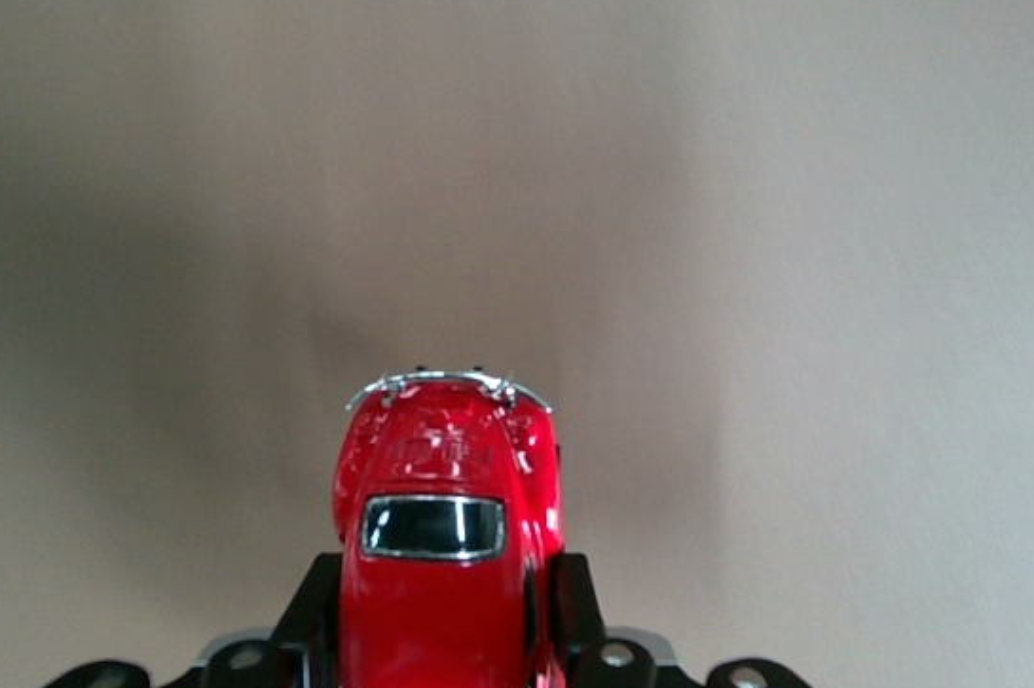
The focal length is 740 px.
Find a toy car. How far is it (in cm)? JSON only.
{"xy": [448, 476], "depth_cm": 12.7}
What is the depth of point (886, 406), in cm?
16.3
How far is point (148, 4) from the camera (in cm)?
16.8
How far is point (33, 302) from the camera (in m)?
0.19
